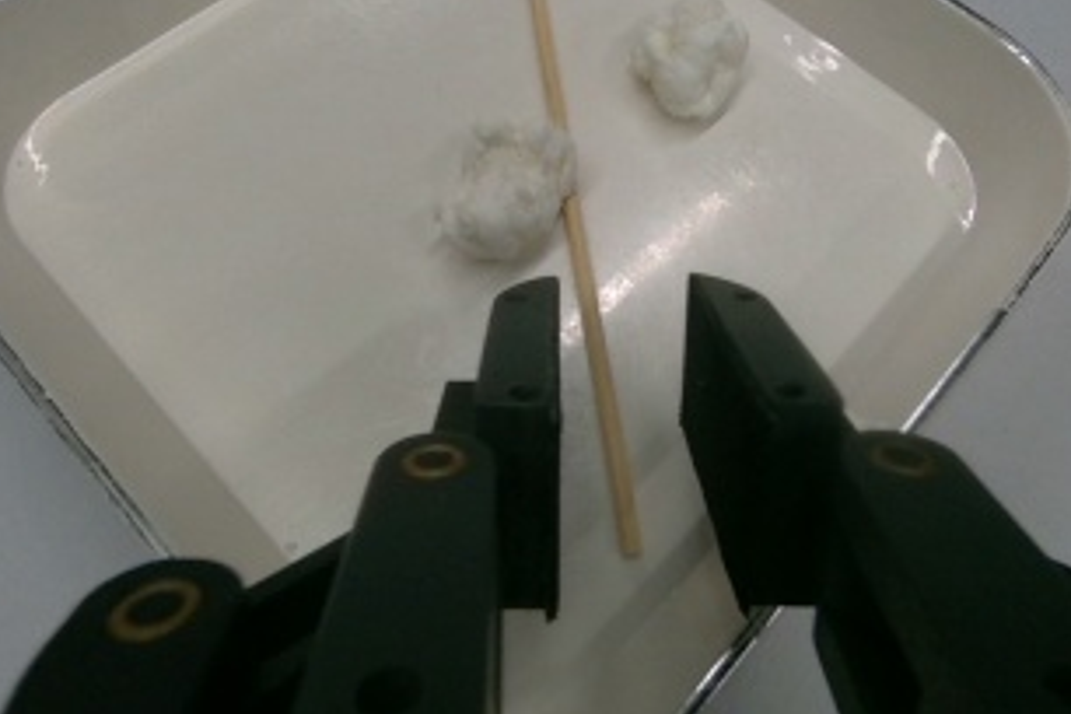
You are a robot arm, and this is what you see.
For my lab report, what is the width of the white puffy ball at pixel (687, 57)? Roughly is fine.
2 cm

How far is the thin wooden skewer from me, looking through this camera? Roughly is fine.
12 cm

